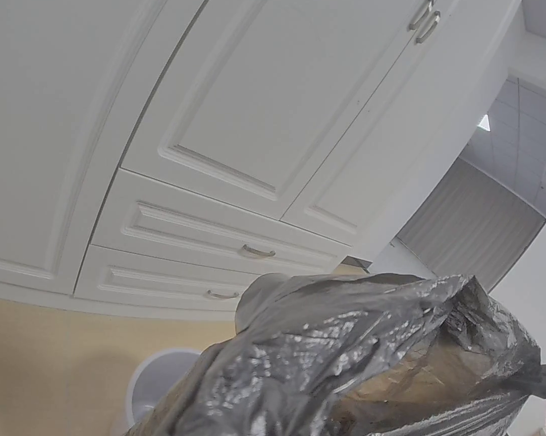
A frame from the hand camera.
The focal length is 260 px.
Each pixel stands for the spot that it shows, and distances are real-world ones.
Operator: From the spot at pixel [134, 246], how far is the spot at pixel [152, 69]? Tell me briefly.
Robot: Best guess: 0.352 meters.
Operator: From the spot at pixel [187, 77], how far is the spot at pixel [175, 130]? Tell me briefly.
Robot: Best guess: 0.090 meters.
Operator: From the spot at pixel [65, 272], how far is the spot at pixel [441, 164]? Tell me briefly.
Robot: Best guess: 2.666 meters.
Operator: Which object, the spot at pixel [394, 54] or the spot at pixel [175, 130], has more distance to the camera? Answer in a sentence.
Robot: The spot at pixel [394, 54], it's more distant.
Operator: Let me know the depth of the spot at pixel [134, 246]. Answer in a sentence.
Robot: The camera is 0.501 meters from the spot at pixel [134, 246].
